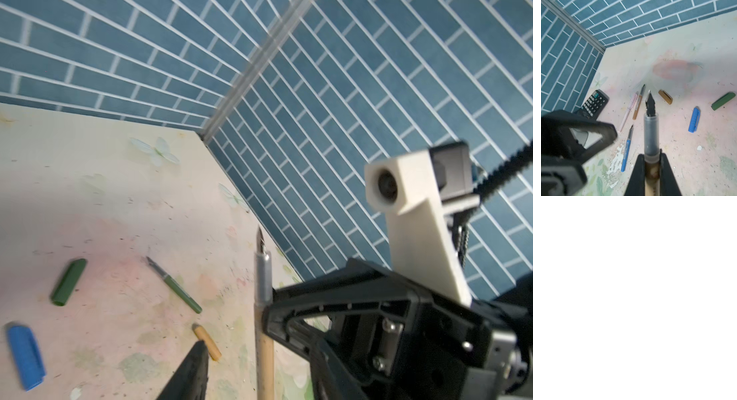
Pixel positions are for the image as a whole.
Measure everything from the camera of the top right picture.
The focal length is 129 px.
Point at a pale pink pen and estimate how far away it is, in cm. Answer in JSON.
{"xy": [627, 113], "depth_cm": 45.0}
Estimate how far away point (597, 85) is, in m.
0.64
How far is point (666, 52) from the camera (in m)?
0.49
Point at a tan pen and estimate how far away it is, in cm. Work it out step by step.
Position in the image: (638, 105)
Endpoints: (633, 119), (644, 84)
Apparent size = sqrt((644 - 633)^2 + (119 - 84)^2) = 37 px
Physical size: about 12.0 cm
Depth = focal length * physical size / apparent size = 129 * 12.0 / 37 = 41.8 cm
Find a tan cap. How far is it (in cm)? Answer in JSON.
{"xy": [665, 96], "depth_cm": 39.2}
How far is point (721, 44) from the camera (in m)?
0.38
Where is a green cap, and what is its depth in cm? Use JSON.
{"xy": [723, 101], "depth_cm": 30.7}
